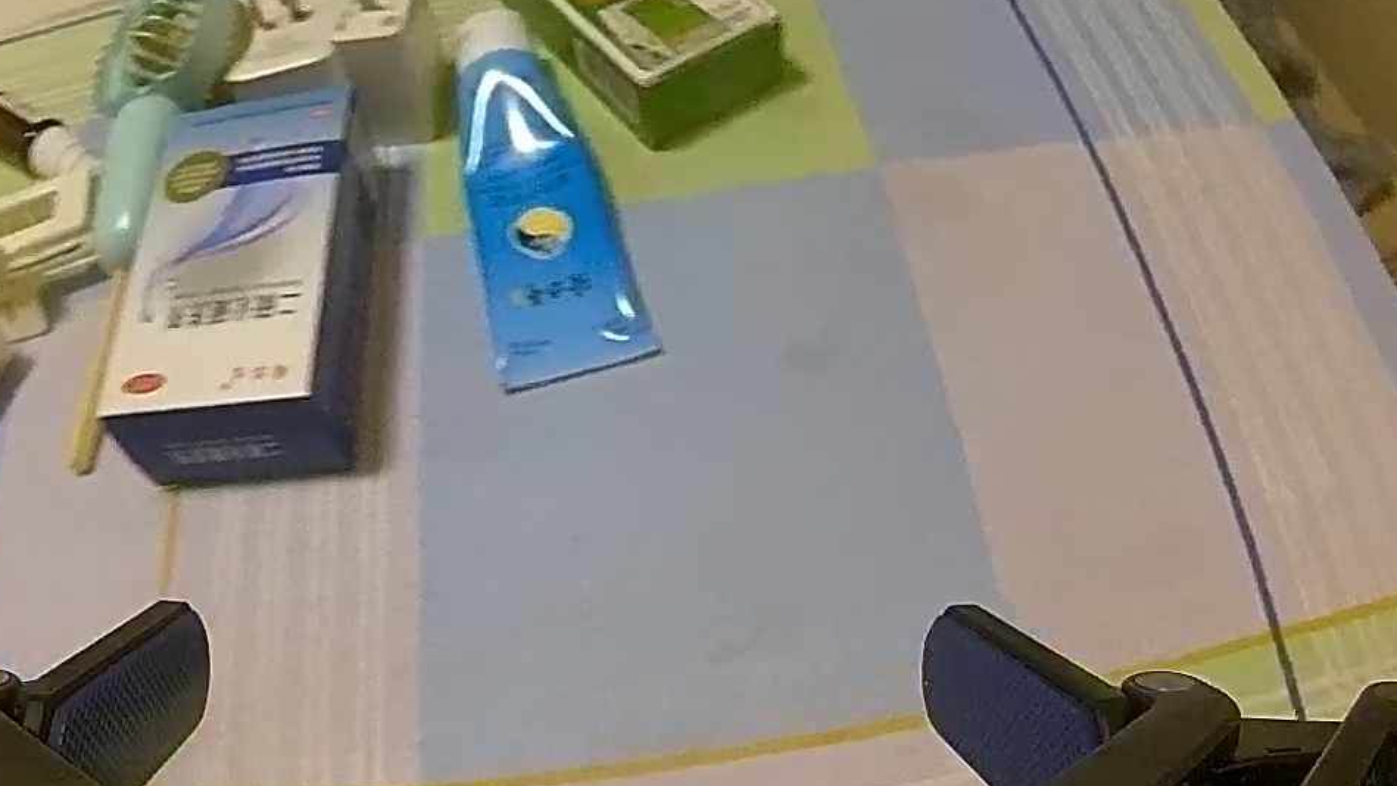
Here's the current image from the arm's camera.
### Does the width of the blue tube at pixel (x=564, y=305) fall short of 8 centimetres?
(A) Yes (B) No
(A)

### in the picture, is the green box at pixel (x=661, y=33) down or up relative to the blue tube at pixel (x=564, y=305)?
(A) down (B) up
(B)

